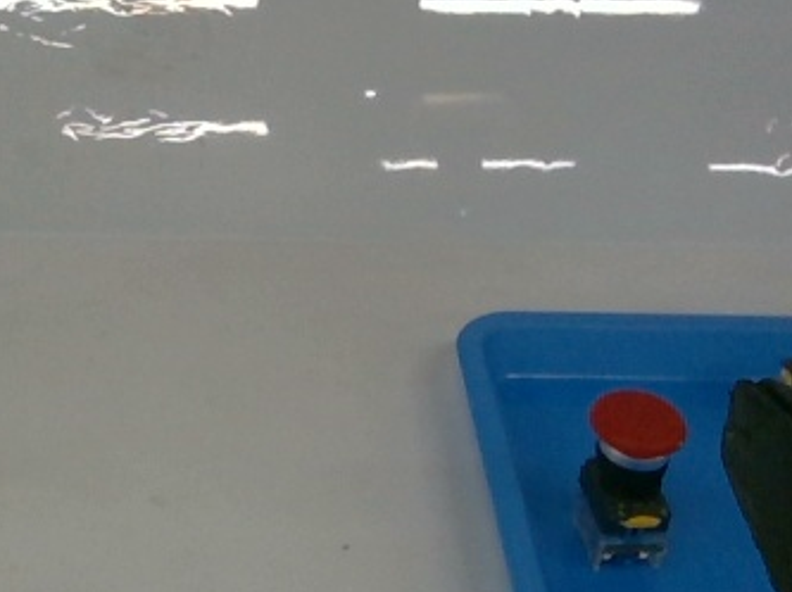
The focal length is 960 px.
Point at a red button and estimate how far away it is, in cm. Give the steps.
Pixel: (643, 424)
Edges: (591, 425), (683, 425)
Size in the image = 683 − 591 = 92 px
Real size ≈ 3.8 cm
Depth = focal length × real size / size in the image = 960 × 3.8 / 92 = 39.7 cm
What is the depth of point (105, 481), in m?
0.48
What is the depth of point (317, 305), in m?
0.61
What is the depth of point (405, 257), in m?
0.66
